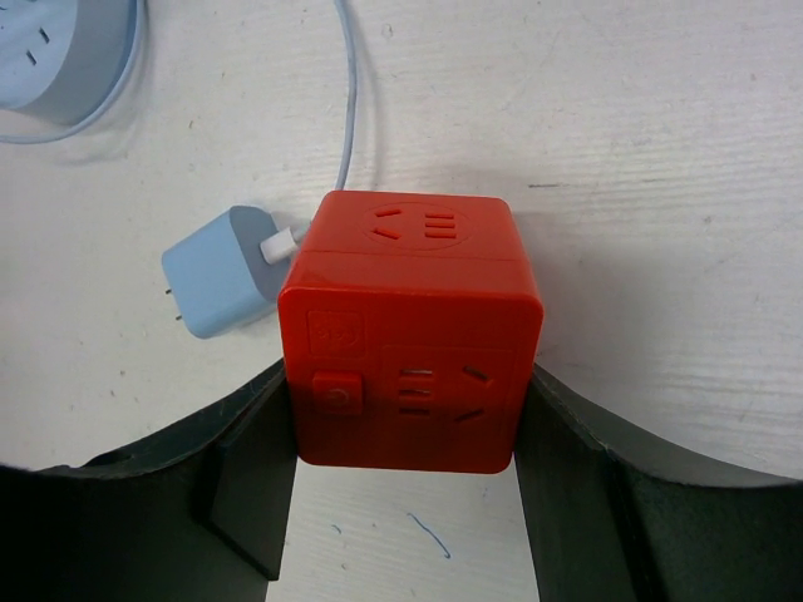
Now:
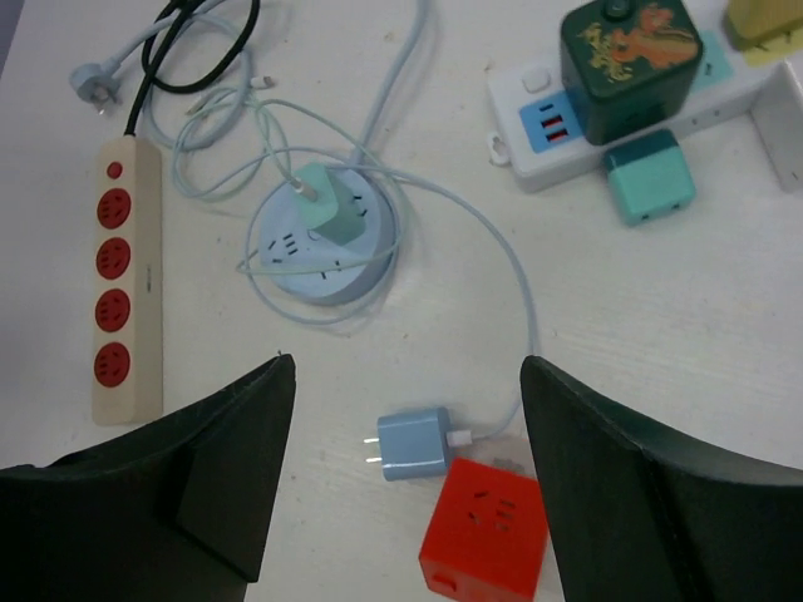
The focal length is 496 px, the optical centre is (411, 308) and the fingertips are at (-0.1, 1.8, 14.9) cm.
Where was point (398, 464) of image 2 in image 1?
[206, 313]
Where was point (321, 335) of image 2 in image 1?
[94, 167]
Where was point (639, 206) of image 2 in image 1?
out of view
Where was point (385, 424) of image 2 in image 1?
[171, 257]
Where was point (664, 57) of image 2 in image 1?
out of view
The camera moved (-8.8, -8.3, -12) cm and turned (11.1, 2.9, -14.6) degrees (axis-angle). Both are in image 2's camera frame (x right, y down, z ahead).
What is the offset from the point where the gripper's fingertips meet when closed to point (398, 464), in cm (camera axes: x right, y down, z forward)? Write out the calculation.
Same point in image 1: (206, 313)
Lens distortion: small
Corrected for the turn = (206, 313) rotated by (-11.1, -2.9, 14.6) degrees = (167, 353)
Shift in x = 167 − 398 = -231 px
Pixels from centre = 167 − 411 = -244 px
Depth = (focal length × move right − pixels from centre × move ahead) ÷ shift = (496 × (-8.8) − (-244) × (-12)) ÷ (-231) = (-4364.8 − 2928) ÷ (-231) = -7292.8 ÷ (-231) = 31.6 cm
Right of the camera = (x − centre x) × depth ÷ focal length = (398 − 411) × 31.6 ÷ 496 = -0.8 cm
Down from the camera = (y − centre y) × depth ÷ focal length = (464 − 308) × 31.6 ÷ 496 = 9.9 cm
Offset = (right, down, depth) − fingertips = (-0.8, 9.9, 31.6) − (-0.1, 1.8, 14.9) = (-0.7, 8.1, 16.7) cm
Between the fingers? no
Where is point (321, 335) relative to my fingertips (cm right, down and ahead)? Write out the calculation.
Same point in image 1: (94, 167)
Lens distortion: small
Corrected for the turn = (94, 167) rotated by (-11.1, -2.9, 14.6) degrees = (108, 187)
Shift in x = 108 − 321 = -213 px
Pixels from centre = 108 − 411 = -303 px
Depth = (focal length × move right − pixels from centre × move ahead) ÷ shift = (496 × (-8.8) − (-303) × (-12)) ÷ (-213) = (-4364.8 − 3636) ÷ (-213) = -8000.8 ÷ (-213) = 37.6 cm
Right of the camera = (x − centre x) × depth ÷ focal length = (321 − 411) × 37.6 ÷ 496 = -6.8 cm
Down from the camera = (y − centre y) × depth ÷ focal length = (335 − 308) × 37.6 ÷ 496 = 2.0 cm
Offset = (right, down, depth) − fingertips = (-6.8, 2.0, 37.6) − (-0.1, 1.8, 14.9) = (-6.7, 0.2, 22.7) cm
Between the fingers? no
